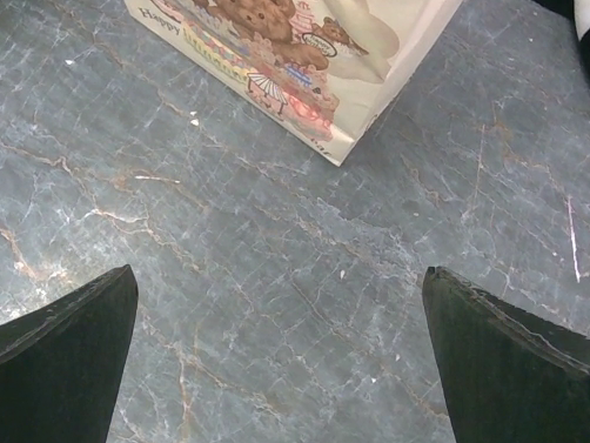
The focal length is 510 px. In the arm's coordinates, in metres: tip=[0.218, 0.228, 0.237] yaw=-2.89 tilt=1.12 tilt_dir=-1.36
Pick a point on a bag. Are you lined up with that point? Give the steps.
Bag: pixel (317, 7)
Where the gripper would land if it went straight down: (257, 313)
Offset right in the image ≈ 0.022 m
Offset up in the image ≈ 0.130 m
Image right, in the arm's axes = (cos(yaw), sin(yaw)) = (cos(-2.89), sin(-2.89)) = (-0.969, -0.249)
Image up, in the arm's axes = (-sin(yaw), cos(yaw)) = (0.249, -0.969)
Move = offset right × image right + offset up × image up = 0.022 × (-0.969, -0.249) + 0.130 × (0.249, -0.969) = (0.011, -0.131) m
Target = tip + move = (0.218, 0.228) + (0.011, -0.131) = (0.229, 0.097) m
Distance to move = √(0.011² + (-0.131)²) = 0.131 m
Lined up (within 0.02 m)? 0.131 ≥ 0.02, so no
